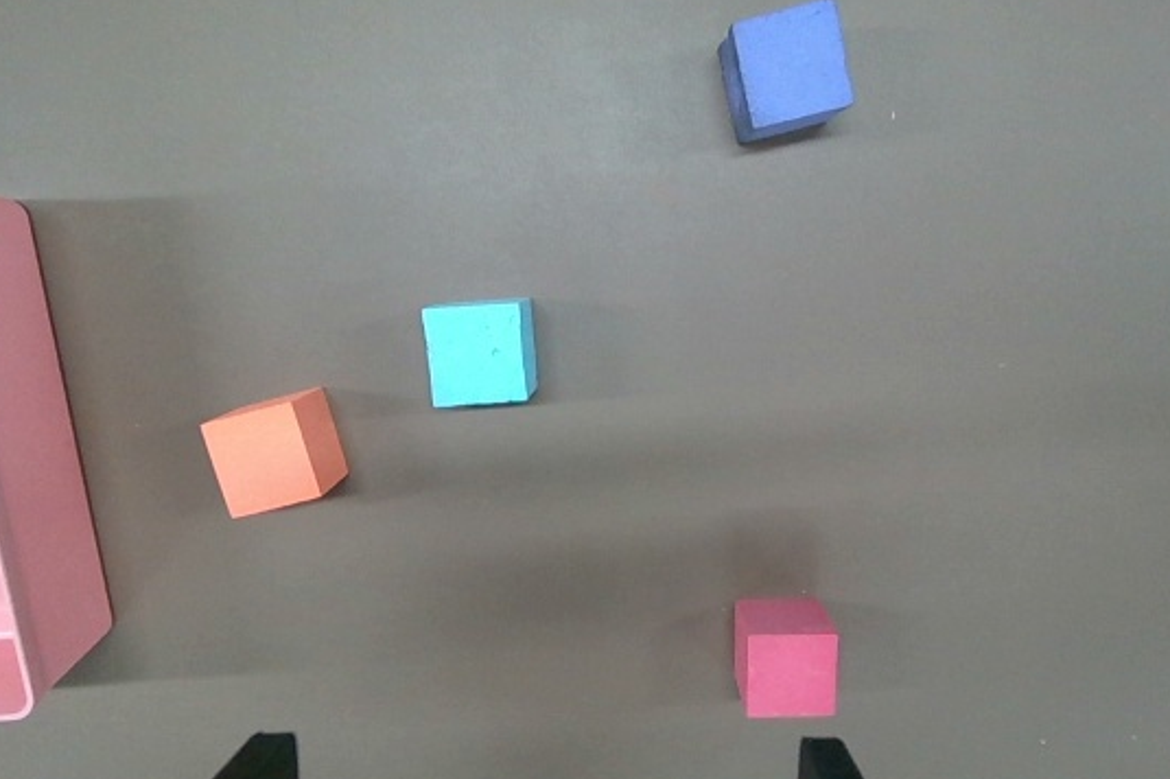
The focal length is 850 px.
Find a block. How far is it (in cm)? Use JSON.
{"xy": [276, 449], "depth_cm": 51.7}
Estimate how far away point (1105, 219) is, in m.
0.547
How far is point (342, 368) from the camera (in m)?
0.568
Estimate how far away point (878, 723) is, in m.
0.620
